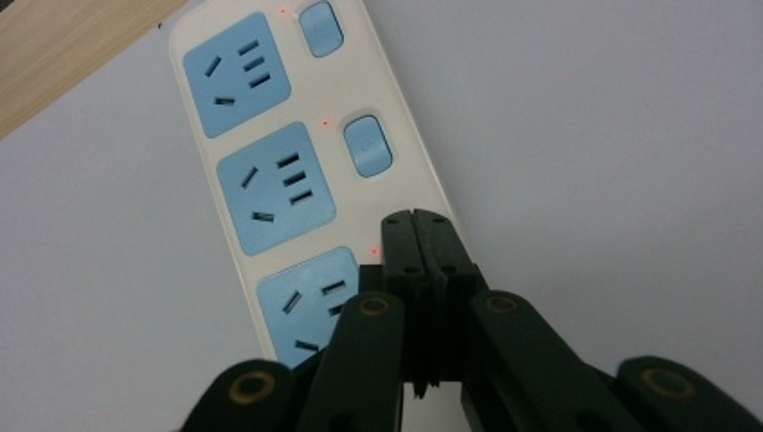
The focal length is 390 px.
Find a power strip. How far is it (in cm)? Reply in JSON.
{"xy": [315, 157], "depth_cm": 12.0}
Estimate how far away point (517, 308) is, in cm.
7.0
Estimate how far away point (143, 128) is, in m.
0.175
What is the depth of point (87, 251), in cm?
17.7
